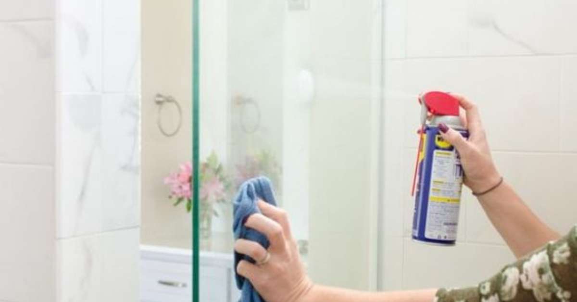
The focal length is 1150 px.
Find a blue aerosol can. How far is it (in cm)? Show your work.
Position in the image: (438, 172)
Edge pixels: (435, 242), (440, 92)
Span in the image = √((440 - 435)² + (242 - 92)²) = 150 px
True span ≈ 23.6 cm
Depth = focal length × true span / span in the image = 1150 × 23.6 / 150 = 180.9 cm
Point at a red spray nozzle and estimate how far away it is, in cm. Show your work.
Position in the image: (440, 103)
Edge pixels: (419, 97), (458, 109)
Span in the image = √((458 - 419)² + (109 - 97)²) = 41 px
True span ≈ 6.5 cm
Depth = focal length × true span / span in the image = 1150 × 6.5 / 41 = 182.3 cm
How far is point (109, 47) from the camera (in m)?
1.819
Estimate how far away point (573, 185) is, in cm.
203.1
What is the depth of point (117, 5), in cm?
182.7
